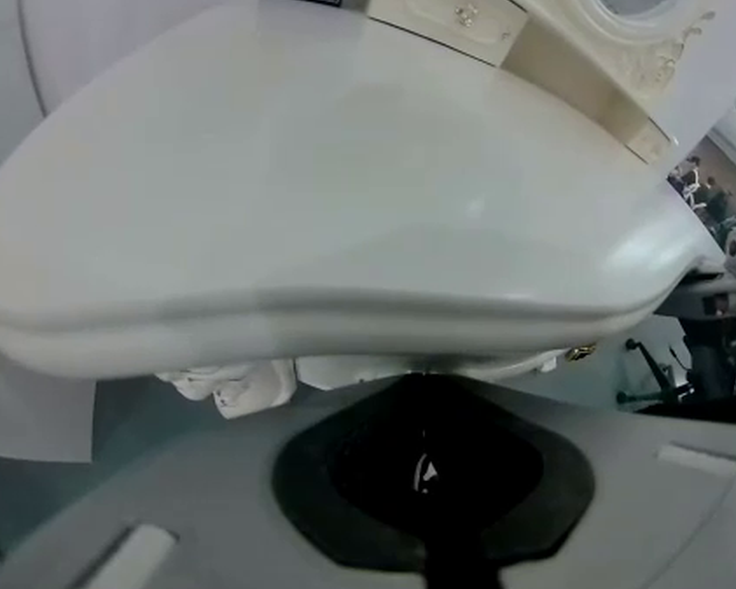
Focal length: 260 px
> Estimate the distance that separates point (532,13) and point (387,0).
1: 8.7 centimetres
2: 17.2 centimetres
2
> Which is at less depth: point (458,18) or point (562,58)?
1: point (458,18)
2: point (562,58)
1
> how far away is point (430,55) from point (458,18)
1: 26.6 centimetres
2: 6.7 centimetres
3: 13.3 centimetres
2
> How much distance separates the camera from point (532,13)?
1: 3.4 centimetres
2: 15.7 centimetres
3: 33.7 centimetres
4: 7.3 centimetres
2
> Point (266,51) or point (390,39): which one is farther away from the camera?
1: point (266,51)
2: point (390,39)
2
